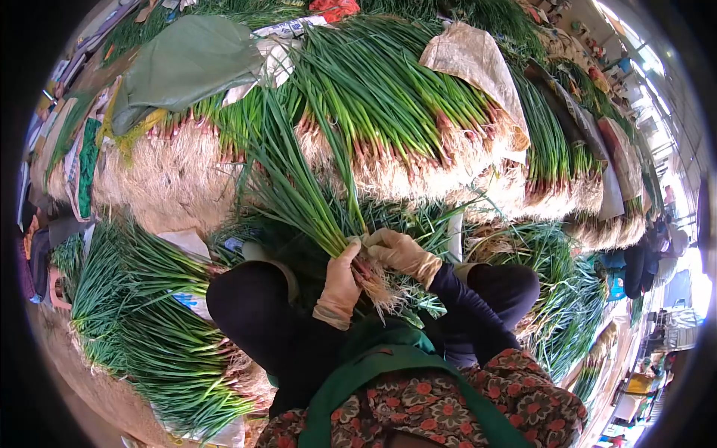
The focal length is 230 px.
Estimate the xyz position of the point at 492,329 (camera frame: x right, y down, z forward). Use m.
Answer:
(0.219, 0.183, 0.329)

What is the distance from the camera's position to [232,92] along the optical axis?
17.57 inches

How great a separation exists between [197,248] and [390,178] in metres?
0.664

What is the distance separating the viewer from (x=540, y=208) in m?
0.639

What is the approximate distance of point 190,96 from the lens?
0.319 metres

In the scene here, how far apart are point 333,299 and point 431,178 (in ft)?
1.176

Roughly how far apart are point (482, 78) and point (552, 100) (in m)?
0.532

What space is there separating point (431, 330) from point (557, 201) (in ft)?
2.102

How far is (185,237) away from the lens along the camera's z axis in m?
0.598

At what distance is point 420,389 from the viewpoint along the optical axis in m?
0.226

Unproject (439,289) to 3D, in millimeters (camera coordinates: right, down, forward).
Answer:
(125, 112, 370)

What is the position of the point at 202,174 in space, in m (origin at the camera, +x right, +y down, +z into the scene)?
(-0.401, -0.123, 0.447)

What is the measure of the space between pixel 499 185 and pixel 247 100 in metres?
0.745

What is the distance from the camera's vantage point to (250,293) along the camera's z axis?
1.145 ft

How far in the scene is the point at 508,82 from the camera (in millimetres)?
535

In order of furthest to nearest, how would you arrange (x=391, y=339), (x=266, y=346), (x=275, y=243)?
(x=275, y=243) → (x=391, y=339) → (x=266, y=346)

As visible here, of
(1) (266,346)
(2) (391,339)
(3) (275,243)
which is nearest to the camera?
(1) (266,346)

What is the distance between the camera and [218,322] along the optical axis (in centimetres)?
28.5

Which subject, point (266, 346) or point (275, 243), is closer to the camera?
point (266, 346)

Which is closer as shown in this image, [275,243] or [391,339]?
[391,339]

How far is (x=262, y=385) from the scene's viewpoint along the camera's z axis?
505mm

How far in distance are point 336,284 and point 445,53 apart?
62.1cm
